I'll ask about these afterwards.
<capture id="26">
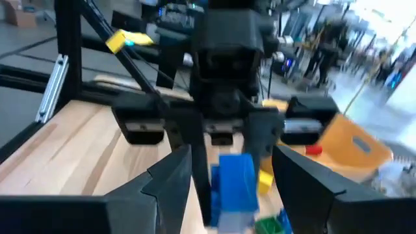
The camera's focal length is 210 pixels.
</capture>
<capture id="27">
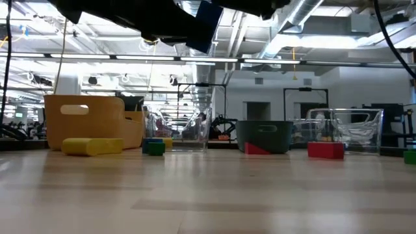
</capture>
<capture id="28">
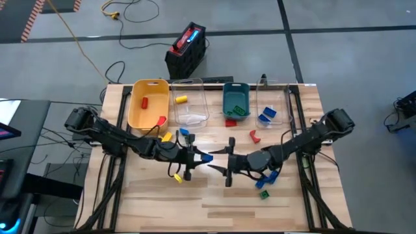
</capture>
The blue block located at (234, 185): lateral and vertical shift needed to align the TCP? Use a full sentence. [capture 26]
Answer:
To aim the arm at the blue block located at (234, 185), jog it 0.3cm to the right and 2.6cm down.
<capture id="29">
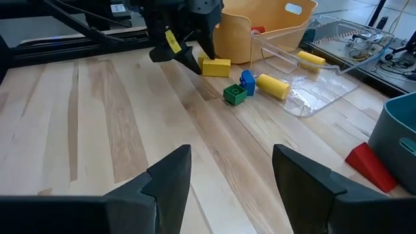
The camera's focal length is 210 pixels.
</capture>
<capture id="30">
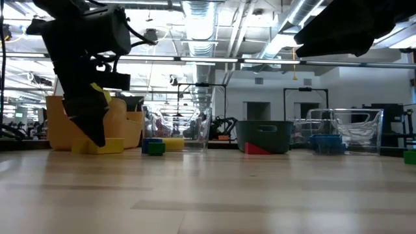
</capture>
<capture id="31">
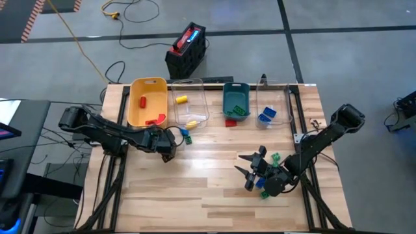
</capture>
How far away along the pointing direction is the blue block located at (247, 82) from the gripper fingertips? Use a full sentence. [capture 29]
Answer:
In the gripper's forward direction, the gap from the tips to the blue block located at (247, 82) measures 30.9cm.
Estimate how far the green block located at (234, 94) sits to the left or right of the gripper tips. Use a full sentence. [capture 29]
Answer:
The left-right offset of the green block located at (234, 94) with respect to the end effector is 3.3cm to the right.
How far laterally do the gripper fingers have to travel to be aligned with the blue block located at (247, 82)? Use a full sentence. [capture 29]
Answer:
I need to move sideways to line up with the blue block located at (247, 82), and the move is 5.8cm to the right.
